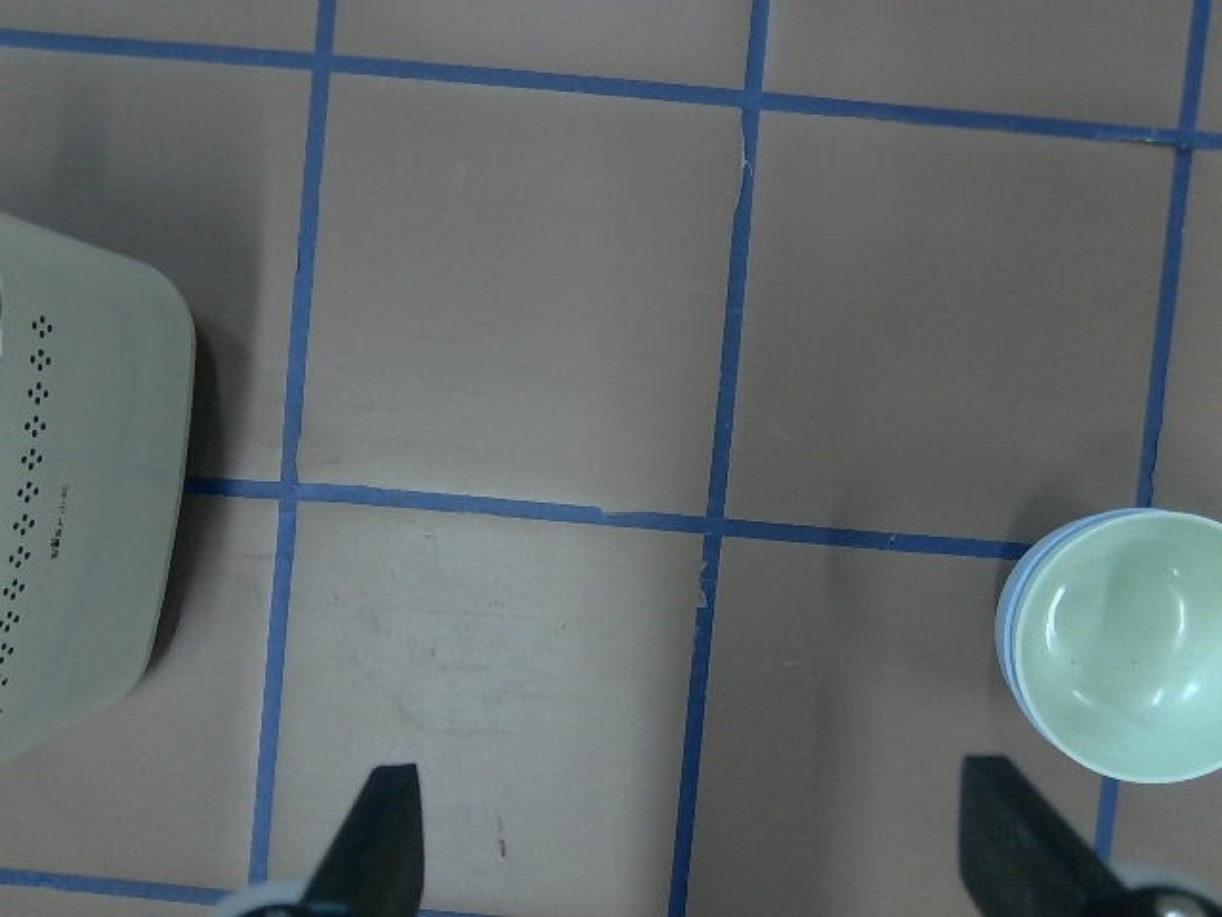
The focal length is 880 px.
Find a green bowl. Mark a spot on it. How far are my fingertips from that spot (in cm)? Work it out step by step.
Where the fingertips would meet: pixel (684, 778), depth ≈ 16.0 cm
Green bowl: pixel (1117, 621), depth ≈ 49.0 cm
Ahead = object depth - fingertip depth = 49.0 - 16.0 = 33.0 cm
Right of the fingertips ≈ 26.6 cm
Down from the fingertips ≈ 3.3 cm
Distance = √(ahead² + right² + down²) = √(33.0² + 26.6² + 3.3²) = 42.5 cm
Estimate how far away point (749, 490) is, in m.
0.494
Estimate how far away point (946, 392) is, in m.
0.493
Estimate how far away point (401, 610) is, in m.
0.495
